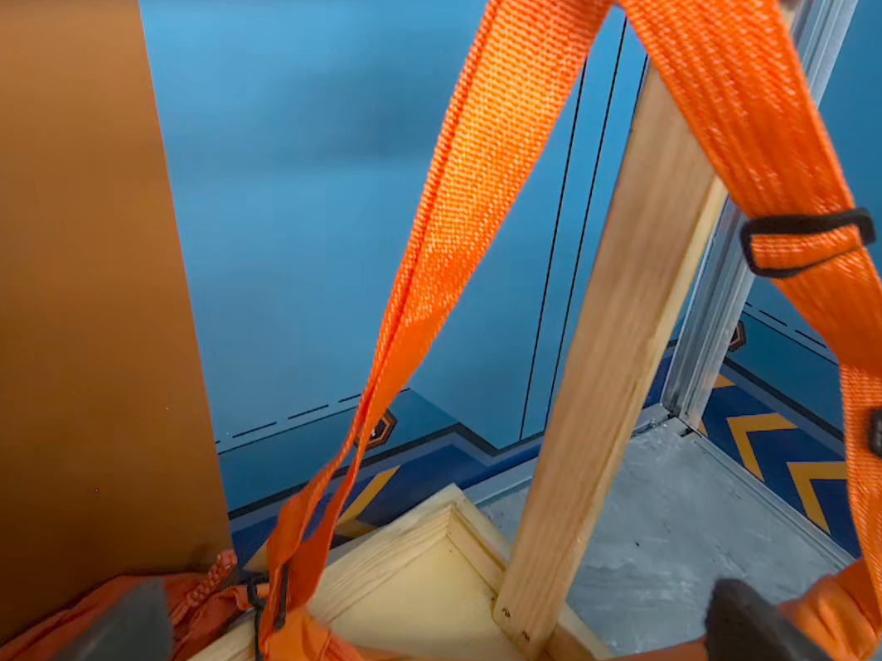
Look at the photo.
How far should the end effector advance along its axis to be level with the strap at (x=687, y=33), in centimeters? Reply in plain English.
The approach depth from the fingertips to the strap at (x=687, y=33) is about 8.5 cm.
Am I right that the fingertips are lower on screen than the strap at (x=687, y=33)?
Yes.
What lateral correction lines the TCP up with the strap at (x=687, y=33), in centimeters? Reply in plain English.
The horizontal offset in the image from the tool tip to the strap at (x=687, y=33) is 6.0 cm right.
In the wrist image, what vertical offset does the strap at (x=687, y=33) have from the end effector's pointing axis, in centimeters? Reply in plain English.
To bring the jaws onto the strap at (x=687, y=33) vertically in the wrist view, the gripper should travel 8.0 cm up.
